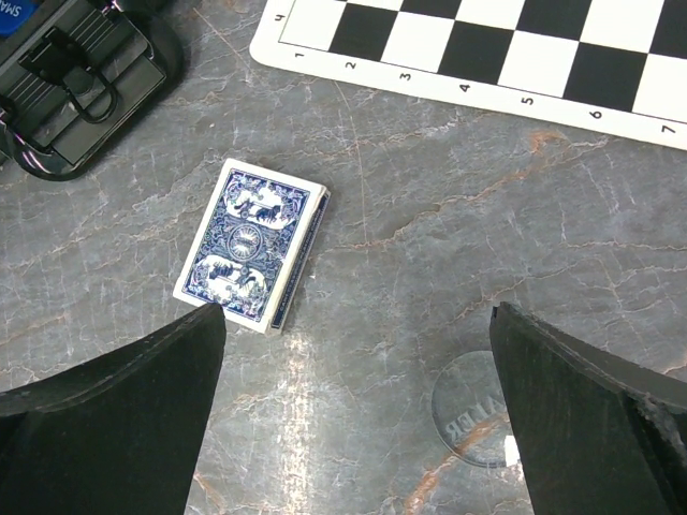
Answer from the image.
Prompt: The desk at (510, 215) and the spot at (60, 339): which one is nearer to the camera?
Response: The desk at (510, 215)

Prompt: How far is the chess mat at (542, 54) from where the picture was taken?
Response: 0.263 m

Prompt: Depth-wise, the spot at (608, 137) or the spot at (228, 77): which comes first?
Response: The spot at (608, 137)

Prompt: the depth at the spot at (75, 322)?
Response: 0.313 m

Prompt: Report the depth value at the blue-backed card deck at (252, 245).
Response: 0.268 m

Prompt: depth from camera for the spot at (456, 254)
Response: 0.256 m

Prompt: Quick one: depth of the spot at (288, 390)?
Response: 0.266 m

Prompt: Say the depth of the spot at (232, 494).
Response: 0.263 m

